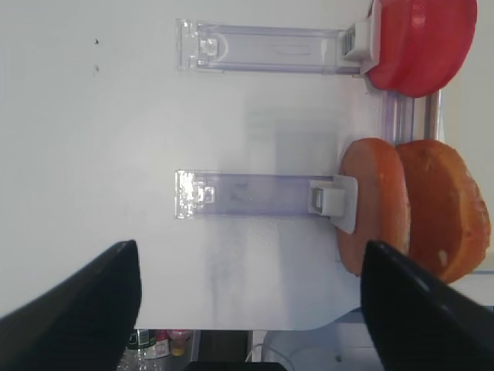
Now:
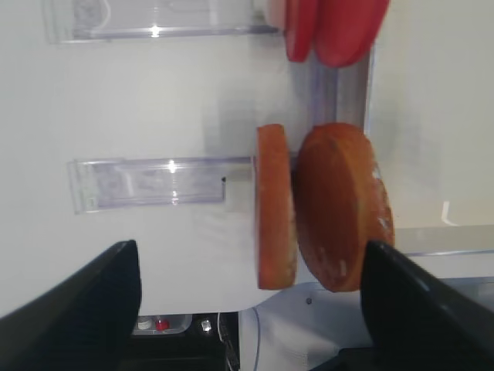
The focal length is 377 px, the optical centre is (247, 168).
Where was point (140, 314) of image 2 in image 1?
[215, 325]
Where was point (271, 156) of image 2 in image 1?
[384, 154]
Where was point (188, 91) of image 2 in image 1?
[283, 117]
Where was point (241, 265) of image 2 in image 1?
[315, 278]
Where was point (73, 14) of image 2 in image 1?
[199, 49]
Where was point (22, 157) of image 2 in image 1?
[133, 164]
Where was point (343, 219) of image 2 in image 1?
[441, 212]
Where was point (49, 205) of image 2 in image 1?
[149, 210]
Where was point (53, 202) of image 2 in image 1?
[153, 207]
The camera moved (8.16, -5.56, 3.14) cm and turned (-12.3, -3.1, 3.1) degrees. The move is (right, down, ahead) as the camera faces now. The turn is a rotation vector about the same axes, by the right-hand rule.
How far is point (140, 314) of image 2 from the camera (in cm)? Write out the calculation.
Match in image 1: (215, 325)
Lens distortion: small
Corrected for the turn = (215, 325) rotated by (12.3, 3.1, -3.1) degrees = (243, 237)
Disparity in x = 243 - 140 = 103 px
Pixels from centre = 243 - 247 = -4 px
Depth = (focal length * move right - pixels from centre * move ahead) / disparity = (377 * 8.16 - (-4) * 3.14) / 103 = (3076.32 - (-12.56)) / 103 = 3088.88 / 103 = 30.0 cm
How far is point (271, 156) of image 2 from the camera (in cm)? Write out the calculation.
Match in image 1: (384, 154)
Lens distortion: small
Corrected for the turn = (384, 154) rotated by (12.3, 3.1, -3.1) degrees = (410, 61)
Disparity in x = 410 - 271 = 139 px
Pixels from centre = 410 - 247 = 163 px
Depth = (focal length * move right - pixels from centre * move ahead) / disparity = (377 * 8.16 - 163 * 3.14) / 139 = (3076.32 - 511.82) / 139 = 2564.5 / 139 = 18.4 cm
